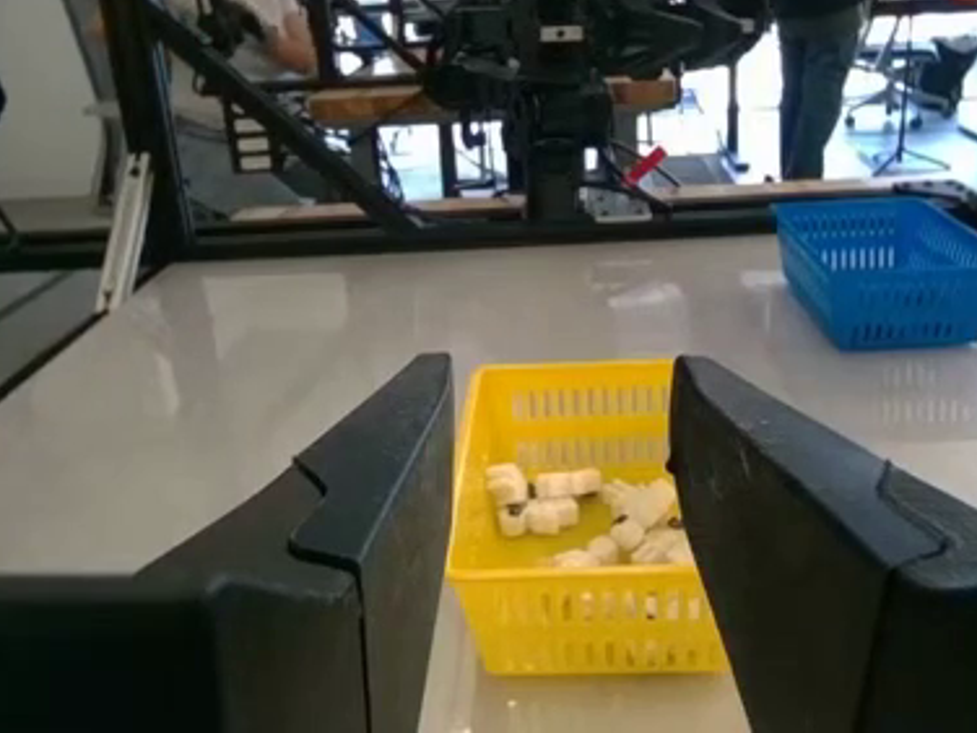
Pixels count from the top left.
<question>How far left or right should I steer the arm to line up with the yellow basket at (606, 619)?
[1] right by 1.0 in [2] left by 1.0 in</question>
<answer>[1] right by 1.0 in</answer>
<question>Report the distance the yellow basket lies ahead of the fingertips along the gripper's heading.
[1] 10.9 in [2] 5.5 in [3] 2.8 in</question>
<answer>[2] 5.5 in</answer>
<question>Quick one: in the hand's frame, is the yellow basket up or down from the tool line, and how far?
[1] down by 6.6 in [2] up by 6.6 in</question>
<answer>[1] down by 6.6 in</answer>
